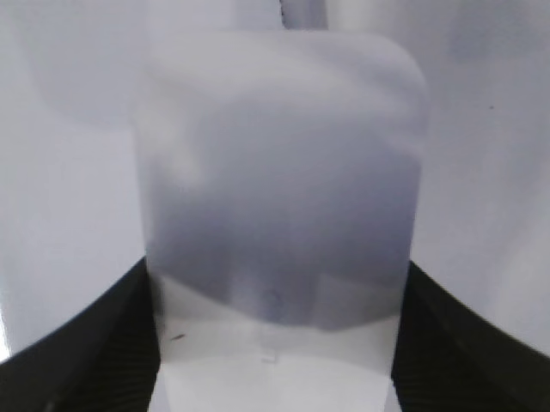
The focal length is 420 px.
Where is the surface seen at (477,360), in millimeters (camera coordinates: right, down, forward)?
(33, 28, 69)

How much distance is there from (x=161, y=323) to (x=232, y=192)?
0.042m

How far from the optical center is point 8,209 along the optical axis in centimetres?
27.0

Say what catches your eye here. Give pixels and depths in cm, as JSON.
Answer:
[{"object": "eraser", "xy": [280, 188], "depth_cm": 9.0}]

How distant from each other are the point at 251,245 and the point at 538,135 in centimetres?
28.3

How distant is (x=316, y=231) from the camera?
93 mm

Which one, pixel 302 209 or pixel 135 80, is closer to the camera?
pixel 302 209

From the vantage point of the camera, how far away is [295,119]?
8.6 centimetres

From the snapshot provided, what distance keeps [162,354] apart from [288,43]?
83 mm

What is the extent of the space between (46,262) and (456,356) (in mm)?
271

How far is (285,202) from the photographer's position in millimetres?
91

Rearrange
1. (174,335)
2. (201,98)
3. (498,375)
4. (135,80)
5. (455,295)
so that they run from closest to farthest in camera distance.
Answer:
(498,375) < (201,98) < (174,335) < (135,80) < (455,295)

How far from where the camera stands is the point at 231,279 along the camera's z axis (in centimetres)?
9.8

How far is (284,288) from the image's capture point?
9.8 centimetres

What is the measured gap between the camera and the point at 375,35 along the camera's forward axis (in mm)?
282

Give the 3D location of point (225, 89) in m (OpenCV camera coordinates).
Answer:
(-0.010, -0.020, 0.085)

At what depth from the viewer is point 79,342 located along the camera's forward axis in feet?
0.249

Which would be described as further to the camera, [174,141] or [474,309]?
[474,309]
